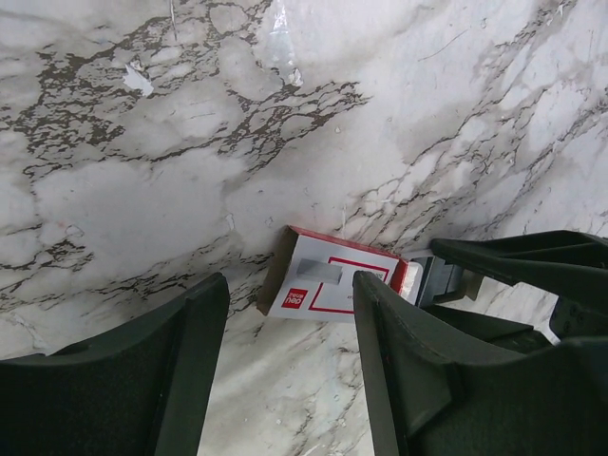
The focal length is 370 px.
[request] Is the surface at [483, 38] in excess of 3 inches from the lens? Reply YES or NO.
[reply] YES
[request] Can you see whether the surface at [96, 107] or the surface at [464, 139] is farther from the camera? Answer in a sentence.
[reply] Looking at the surface at [96, 107] and the surface at [464, 139], the one further back is the surface at [464, 139].
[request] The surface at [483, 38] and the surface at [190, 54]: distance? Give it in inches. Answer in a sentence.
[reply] The estimated distance from the surface at [190, 54] to the surface at [483, 38] is 5.9 inches.
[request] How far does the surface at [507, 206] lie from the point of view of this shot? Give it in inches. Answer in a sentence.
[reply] The camera sees the surface at [507, 206] at a depth of 10.2 inches.
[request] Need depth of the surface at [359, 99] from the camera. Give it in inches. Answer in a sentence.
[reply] In this image, the depth of the surface at [359, 99] is roughly 6.2 inches.
